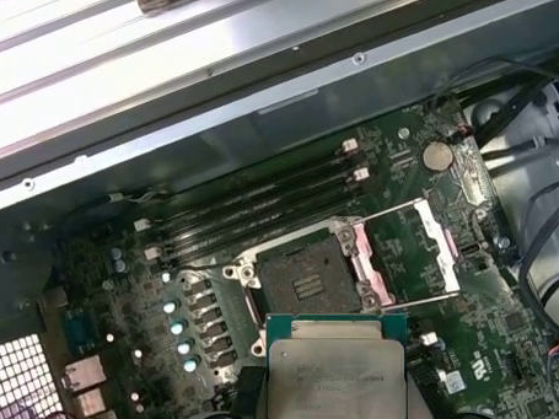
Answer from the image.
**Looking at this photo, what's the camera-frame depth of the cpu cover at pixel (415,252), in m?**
0.327 m

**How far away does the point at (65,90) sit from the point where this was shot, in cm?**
37.8 cm

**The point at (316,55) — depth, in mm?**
188 mm

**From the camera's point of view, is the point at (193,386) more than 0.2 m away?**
yep

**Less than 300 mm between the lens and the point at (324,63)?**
yep

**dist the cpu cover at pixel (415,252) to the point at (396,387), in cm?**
18.7 cm

